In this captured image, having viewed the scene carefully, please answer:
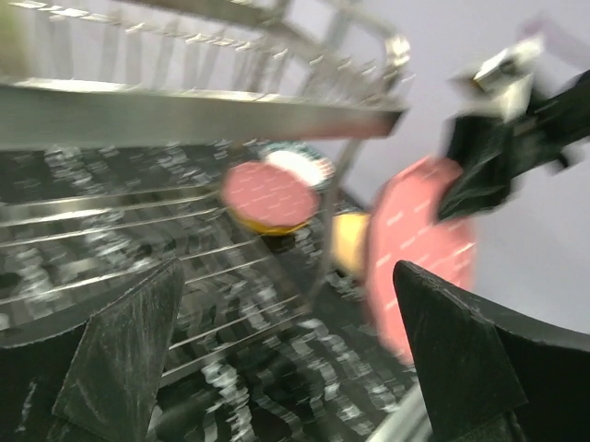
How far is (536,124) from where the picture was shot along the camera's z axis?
15.40 inches

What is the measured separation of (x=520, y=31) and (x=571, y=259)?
0.437 meters

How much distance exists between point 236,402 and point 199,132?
0.366 meters

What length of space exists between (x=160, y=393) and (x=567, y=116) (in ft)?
1.797

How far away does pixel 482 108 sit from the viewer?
38.4 centimetres

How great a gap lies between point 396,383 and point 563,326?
41.3 centimetres

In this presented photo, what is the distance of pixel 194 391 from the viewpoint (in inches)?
17.15

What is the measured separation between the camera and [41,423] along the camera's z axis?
66mm

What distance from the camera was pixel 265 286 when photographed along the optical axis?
23.59 inches

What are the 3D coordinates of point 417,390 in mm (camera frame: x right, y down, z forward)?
(189, 261, 558)

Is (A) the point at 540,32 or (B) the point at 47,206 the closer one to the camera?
(B) the point at 47,206

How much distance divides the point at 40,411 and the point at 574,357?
9.2 cm

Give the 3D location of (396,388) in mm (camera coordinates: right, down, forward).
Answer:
(155, 252, 549)

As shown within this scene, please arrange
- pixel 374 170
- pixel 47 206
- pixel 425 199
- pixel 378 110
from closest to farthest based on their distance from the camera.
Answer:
pixel 378 110 < pixel 425 199 < pixel 47 206 < pixel 374 170

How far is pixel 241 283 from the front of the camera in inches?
23.12

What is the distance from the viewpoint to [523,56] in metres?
0.345

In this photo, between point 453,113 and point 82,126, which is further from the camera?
point 453,113

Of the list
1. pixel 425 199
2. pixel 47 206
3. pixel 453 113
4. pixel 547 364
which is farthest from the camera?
pixel 453 113

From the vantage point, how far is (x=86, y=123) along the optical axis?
0.533 feet

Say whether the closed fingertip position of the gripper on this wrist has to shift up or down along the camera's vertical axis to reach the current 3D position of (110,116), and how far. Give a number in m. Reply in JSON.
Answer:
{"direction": "up", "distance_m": 0.070}

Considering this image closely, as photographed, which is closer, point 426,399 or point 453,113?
point 426,399

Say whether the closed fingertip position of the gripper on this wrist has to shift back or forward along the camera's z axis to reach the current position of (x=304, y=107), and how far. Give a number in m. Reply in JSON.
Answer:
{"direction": "forward", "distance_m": 0.095}

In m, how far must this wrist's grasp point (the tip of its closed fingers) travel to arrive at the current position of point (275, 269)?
0.492

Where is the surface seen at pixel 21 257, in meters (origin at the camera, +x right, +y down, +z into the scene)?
(-0.369, 0.044, 0.477)

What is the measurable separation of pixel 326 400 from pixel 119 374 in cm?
45.8

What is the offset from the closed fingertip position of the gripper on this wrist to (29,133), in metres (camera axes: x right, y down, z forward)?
(-0.112, -0.058, 0.002)

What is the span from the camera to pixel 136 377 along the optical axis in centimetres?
10.2
